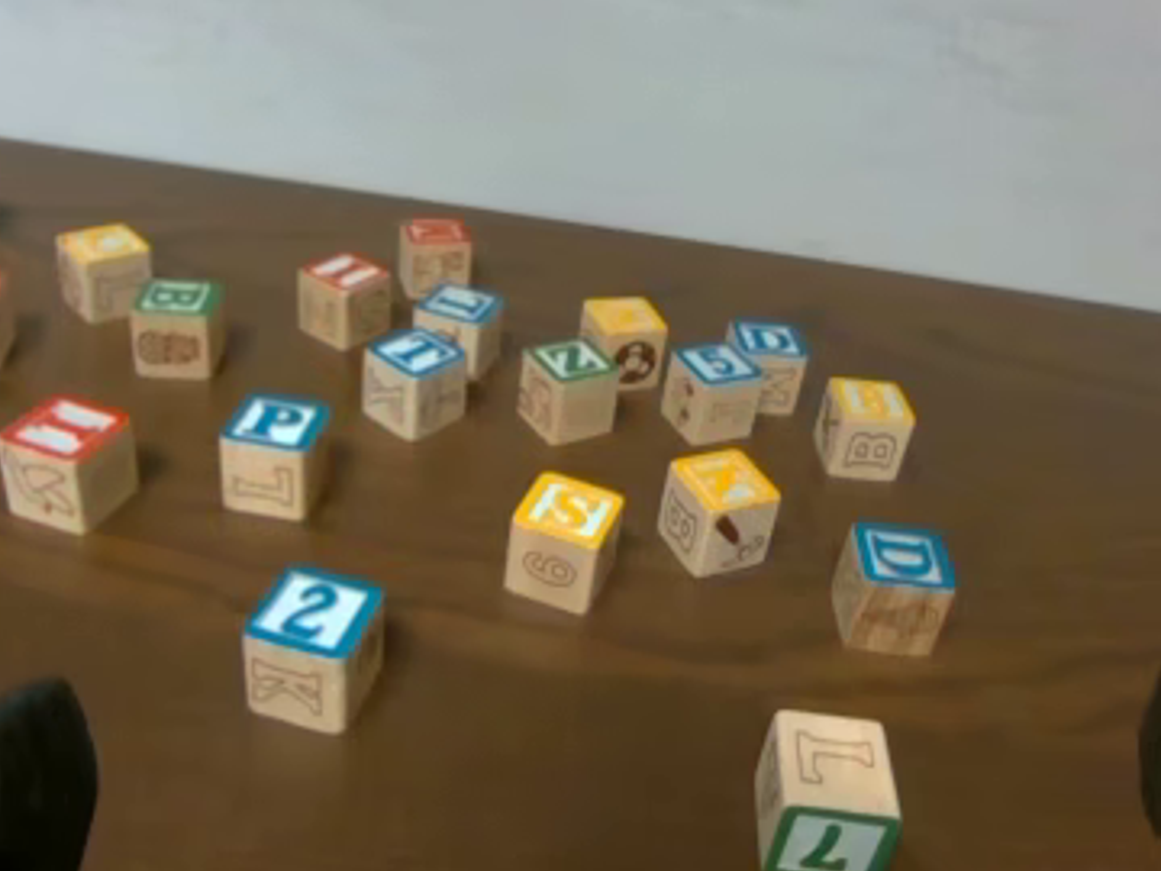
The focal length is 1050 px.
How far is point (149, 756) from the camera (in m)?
0.278
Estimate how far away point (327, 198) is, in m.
0.599
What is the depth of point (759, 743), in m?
0.310
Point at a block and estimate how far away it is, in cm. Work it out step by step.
Position in the image: (314, 630)
Opposite edges: (293, 725), (331, 575)
Size in the image = sqrt((331 - 293)**2 + (725 - 575)**2) = 155 px
Physical size ~ 4.2 cm
Distance = focal length * physical size / size in the image = 1050 * 4.2 / 155 = 28.5 cm
